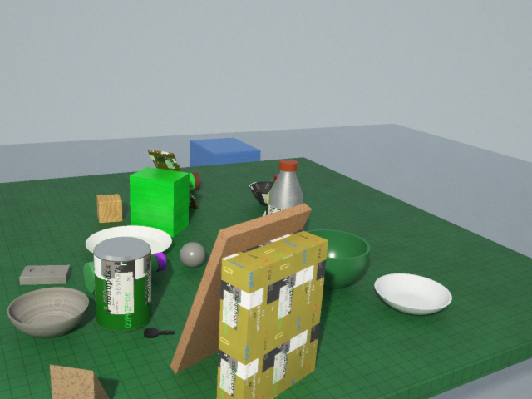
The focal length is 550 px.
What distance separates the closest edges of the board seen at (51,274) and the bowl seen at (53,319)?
~7.9 cm.
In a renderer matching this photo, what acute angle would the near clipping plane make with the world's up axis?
~19 deg.
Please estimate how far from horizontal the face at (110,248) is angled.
~0 deg.
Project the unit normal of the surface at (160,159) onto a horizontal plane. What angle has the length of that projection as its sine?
~49 deg.
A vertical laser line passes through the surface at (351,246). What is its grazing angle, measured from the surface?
~8 deg.
